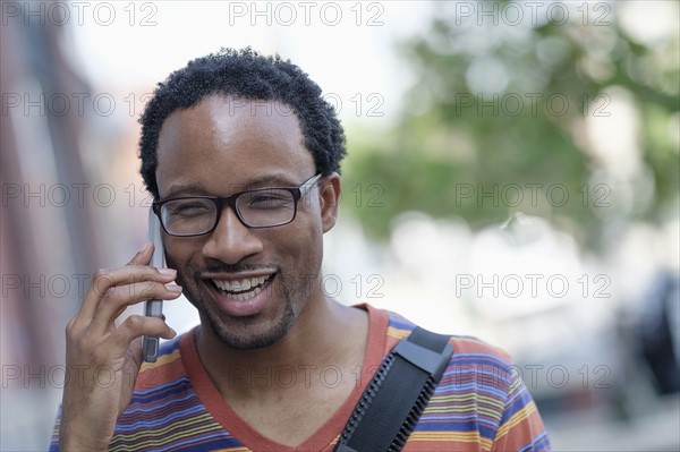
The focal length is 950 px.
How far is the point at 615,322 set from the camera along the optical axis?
1103 cm

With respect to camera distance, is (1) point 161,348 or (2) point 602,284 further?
(2) point 602,284

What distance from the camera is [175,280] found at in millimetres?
2598

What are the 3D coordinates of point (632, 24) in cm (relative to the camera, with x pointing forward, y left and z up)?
(903, -277, 191)

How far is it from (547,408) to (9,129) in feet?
26.7

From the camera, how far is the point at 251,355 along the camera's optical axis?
2744mm

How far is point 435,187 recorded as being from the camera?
40.7 feet

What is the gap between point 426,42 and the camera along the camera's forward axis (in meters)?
10.8

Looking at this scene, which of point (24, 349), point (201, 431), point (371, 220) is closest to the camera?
point (201, 431)

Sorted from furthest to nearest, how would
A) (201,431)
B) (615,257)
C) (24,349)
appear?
1. (615,257)
2. (24,349)
3. (201,431)

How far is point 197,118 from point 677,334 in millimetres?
11003

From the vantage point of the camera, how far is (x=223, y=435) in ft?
8.46

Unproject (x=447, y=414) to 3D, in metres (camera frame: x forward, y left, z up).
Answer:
(2.62, -0.29, -0.52)

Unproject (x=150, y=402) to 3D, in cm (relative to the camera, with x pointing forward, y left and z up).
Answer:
(271, 54, -50)

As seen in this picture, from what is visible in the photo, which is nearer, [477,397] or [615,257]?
[477,397]

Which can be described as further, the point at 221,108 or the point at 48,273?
the point at 48,273

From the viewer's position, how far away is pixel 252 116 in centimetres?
260

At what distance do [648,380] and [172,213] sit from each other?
1088 centimetres

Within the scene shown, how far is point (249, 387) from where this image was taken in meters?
2.73

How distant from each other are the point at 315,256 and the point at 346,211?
47.5 feet

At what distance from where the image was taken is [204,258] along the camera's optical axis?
252cm

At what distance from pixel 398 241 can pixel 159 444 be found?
1456cm

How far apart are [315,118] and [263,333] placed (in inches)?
26.6
